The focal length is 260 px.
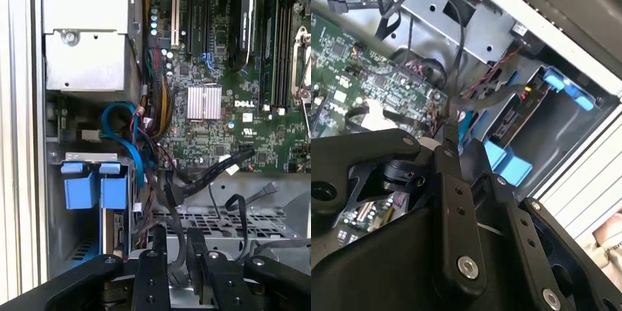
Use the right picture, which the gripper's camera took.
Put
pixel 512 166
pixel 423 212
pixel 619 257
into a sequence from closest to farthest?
pixel 423 212, pixel 512 166, pixel 619 257

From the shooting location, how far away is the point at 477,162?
0.137 m

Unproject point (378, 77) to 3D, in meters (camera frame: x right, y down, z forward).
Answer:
(-0.111, -0.098, 0.313)

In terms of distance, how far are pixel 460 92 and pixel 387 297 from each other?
0.313 meters

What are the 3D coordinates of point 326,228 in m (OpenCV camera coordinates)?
(-0.036, 0.019, 0.064)

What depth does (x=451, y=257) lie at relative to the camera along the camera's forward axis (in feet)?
0.210

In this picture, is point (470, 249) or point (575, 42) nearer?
point (470, 249)

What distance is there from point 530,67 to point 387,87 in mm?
189

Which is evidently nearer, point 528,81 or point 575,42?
point 575,42

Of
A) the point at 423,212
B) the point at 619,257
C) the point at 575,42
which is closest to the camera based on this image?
the point at 423,212

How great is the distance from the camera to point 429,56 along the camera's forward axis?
31.8cm

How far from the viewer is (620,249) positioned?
0.608m

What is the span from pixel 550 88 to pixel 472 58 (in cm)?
14.8

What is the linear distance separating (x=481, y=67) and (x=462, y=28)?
0.104 metres

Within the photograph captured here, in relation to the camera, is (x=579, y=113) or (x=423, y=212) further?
(x=579, y=113)

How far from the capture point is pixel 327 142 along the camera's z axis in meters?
0.081

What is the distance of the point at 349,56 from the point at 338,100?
0.059m

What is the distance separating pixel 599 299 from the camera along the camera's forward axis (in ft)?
0.262

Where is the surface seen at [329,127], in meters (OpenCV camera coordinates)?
(-0.187, -0.038, 0.337)

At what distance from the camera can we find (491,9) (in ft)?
0.726

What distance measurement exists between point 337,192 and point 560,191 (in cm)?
44.3

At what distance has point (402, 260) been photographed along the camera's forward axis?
65mm

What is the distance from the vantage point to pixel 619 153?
0.431 meters
